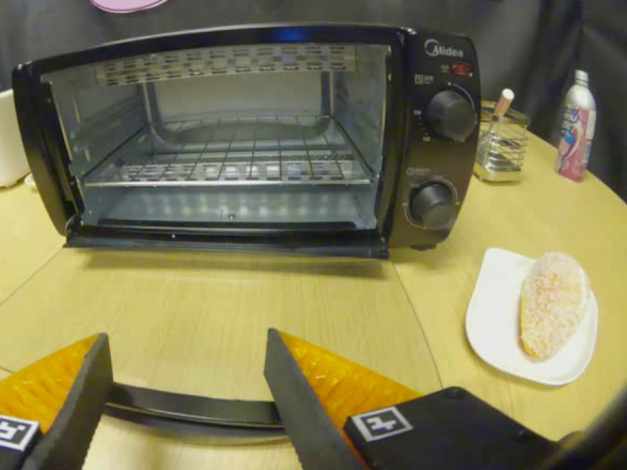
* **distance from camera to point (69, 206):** 24 centimetres.
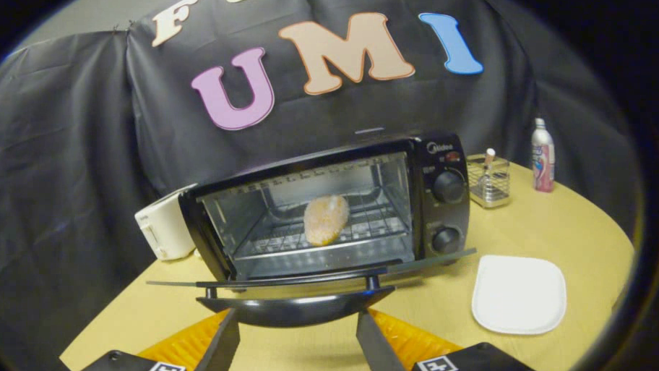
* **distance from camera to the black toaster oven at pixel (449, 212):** 23 centimetres.
